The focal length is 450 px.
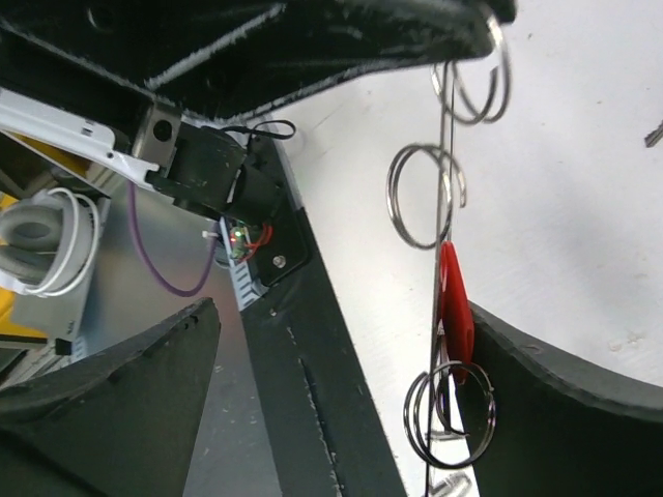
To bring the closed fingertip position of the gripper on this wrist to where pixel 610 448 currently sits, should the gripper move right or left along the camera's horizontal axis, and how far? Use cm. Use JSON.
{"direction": "right", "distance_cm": 3.8}

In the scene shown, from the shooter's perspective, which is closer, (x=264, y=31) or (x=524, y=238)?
(x=264, y=31)

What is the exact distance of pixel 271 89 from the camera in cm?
11.6

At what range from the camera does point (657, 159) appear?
312 millimetres

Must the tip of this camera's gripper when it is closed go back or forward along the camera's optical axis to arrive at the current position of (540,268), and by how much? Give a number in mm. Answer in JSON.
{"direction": "forward", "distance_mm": 190}

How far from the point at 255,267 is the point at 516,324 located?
0.956ft

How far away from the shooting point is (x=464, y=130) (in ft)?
1.336

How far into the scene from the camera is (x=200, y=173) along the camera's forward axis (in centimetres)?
42.1

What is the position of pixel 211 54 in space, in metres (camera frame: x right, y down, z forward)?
(-0.028, -0.045, 0.104)

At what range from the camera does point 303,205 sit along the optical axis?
0.505 meters

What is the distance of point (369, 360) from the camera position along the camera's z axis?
40.6cm

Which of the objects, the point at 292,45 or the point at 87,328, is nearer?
the point at 292,45

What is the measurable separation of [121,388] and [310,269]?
392 millimetres

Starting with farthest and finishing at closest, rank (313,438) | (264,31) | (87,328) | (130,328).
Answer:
1. (87,328)
2. (130,328)
3. (313,438)
4. (264,31)

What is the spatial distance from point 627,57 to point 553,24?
0.072m

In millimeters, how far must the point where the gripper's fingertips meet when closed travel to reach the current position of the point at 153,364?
66

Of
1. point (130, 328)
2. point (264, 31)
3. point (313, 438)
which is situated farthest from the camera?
point (130, 328)

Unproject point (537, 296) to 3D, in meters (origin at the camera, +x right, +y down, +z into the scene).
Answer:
(0.156, 0.036, 0.336)

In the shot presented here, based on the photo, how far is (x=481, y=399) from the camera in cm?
11.1

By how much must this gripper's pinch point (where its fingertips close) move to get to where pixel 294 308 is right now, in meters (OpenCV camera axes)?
(-0.038, 0.044, 0.323)

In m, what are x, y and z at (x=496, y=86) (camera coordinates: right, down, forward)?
(0.147, -0.145, 0.398)

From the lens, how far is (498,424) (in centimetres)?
10.0

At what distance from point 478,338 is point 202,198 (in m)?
0.362

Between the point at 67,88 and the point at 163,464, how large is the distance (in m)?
0.094

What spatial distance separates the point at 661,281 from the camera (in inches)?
11.56

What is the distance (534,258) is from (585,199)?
5.7 centimetres

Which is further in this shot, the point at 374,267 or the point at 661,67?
the point at 374,267
